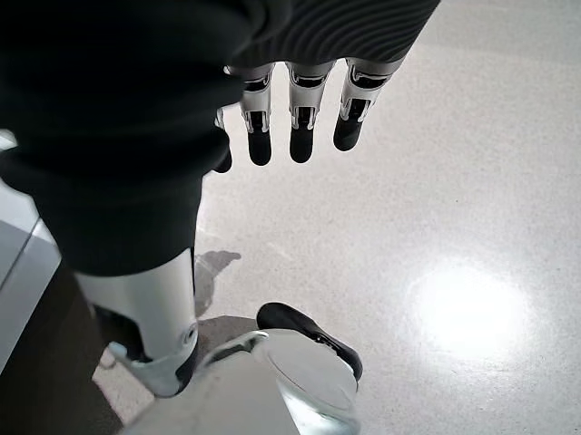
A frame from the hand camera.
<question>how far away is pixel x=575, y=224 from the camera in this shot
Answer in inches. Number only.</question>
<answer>19.8</answer>
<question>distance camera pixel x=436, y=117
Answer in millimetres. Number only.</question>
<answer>615</answer>
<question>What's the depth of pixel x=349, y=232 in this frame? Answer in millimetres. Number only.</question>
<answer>581</answer>
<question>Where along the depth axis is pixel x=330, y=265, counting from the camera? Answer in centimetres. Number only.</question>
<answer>56.8</answer>
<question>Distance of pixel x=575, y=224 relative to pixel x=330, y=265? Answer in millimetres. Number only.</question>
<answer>449</answer>
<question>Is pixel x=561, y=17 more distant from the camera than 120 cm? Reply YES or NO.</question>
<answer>NO</answer>
